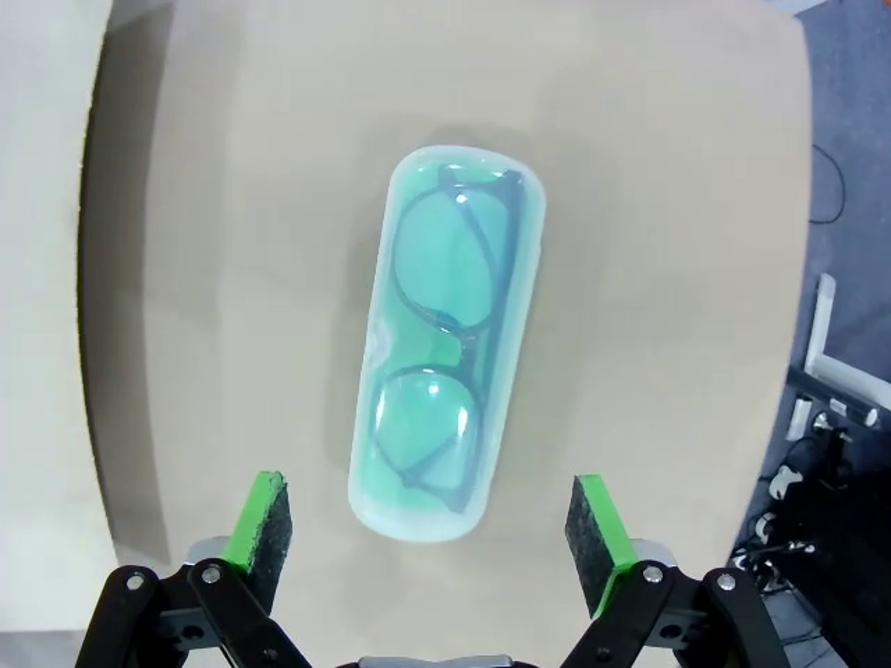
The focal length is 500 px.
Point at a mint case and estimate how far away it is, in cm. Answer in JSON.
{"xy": [446, 336], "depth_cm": 22.1}
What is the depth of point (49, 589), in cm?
18.7
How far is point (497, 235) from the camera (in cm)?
21.2
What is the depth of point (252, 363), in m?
0.233
